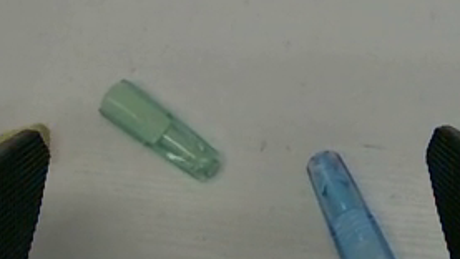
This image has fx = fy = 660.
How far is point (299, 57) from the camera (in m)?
0.40
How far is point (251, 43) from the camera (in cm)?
41.0
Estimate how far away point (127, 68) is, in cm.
42.5
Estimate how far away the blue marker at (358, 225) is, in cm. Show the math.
Actual span ≈ 2.4 cm
Edges: (333, 237), (375, 219)
Span in pixels = √((375 − 333)² + (237 − 219)²) = 46 px
Depth = focal length × actual span ÷ span in pixels = 660 × 2.4 ÷ 46 = 34.4 cm
